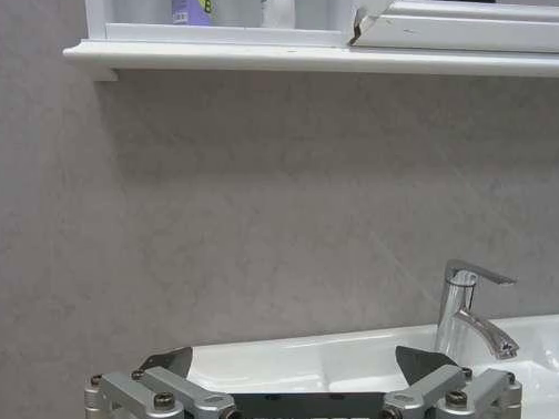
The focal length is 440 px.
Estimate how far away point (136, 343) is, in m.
0.624
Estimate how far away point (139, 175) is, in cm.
57.0
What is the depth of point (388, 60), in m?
0.479
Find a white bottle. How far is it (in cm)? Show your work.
Location: (276, 17)
Opposite edges: (261, 6), (294, 6)
Size in pixels = 294 - 261 = 33 px
True size ~ 3.8 cm
Distance = focal length * true size / size in pixels = 440 * 3.8 / 33 = 50.7 cm
